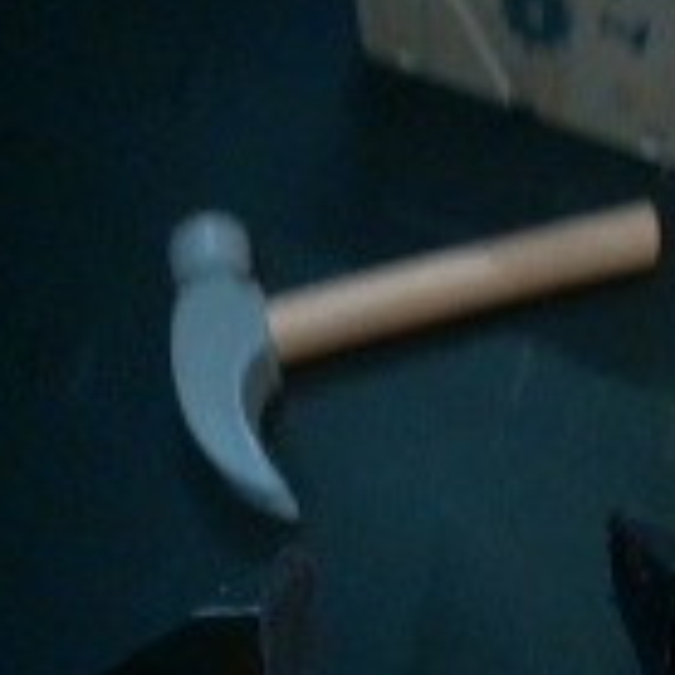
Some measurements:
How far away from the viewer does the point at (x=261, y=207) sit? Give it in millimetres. The point at (x=261, y=207) sits about 223 millimetres away.
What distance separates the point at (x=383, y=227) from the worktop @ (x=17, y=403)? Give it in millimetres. Around 105 millimetres.
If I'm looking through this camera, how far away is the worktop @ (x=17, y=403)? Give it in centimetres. Somewhere near 21.9 centimetres.
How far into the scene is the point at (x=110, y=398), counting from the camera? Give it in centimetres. 21.5 centimetres or so.
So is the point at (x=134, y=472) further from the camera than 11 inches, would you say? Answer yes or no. no
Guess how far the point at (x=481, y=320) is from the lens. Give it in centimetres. Maybe 20.4 centimetres.
